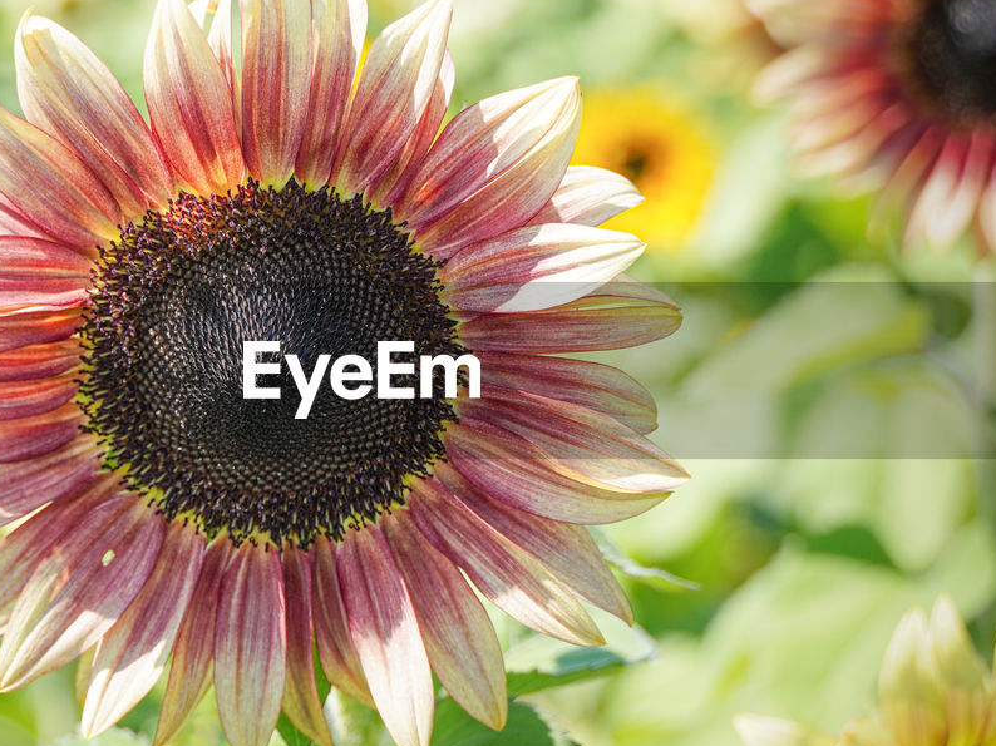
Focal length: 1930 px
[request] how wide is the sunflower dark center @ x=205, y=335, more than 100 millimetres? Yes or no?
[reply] no
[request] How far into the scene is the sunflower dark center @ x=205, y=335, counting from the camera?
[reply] 35.4 centimetres, roughly.
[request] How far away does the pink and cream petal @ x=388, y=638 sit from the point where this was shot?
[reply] It's roughly 35.0 centimetres from the lens.
